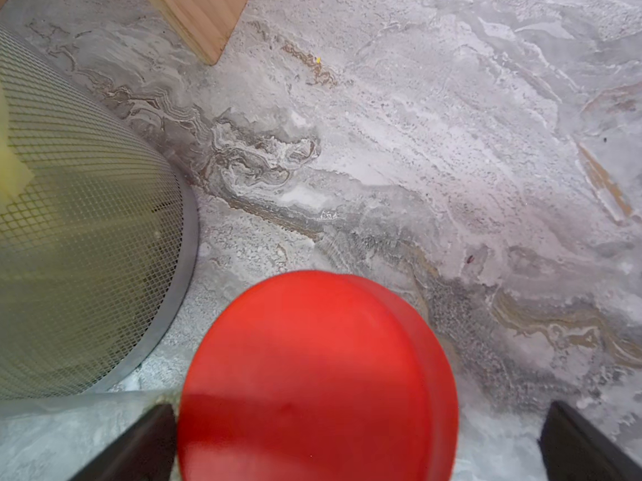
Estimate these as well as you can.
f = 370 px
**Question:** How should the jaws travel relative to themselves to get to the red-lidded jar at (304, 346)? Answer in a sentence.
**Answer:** 13 mm left, 19 mm up and 6 mm forward to get there.

